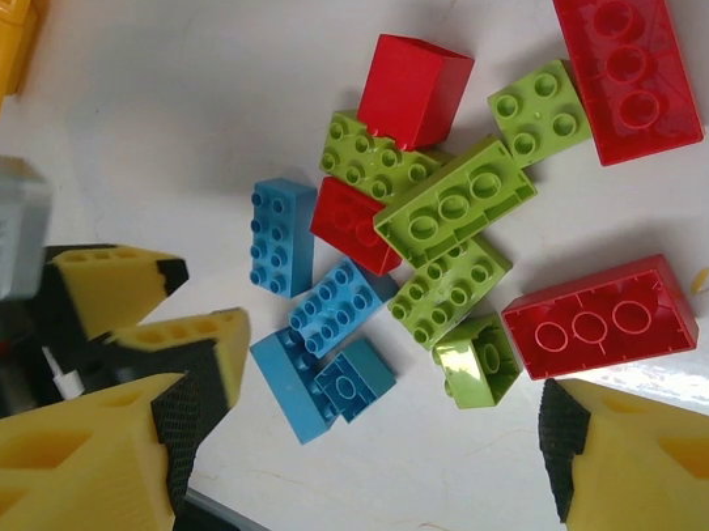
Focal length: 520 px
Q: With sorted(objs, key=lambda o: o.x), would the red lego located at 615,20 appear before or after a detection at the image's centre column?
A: after
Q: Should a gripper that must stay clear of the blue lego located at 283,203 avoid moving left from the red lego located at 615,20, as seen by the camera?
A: yes
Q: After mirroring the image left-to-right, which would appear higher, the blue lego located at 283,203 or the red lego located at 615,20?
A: the red lego
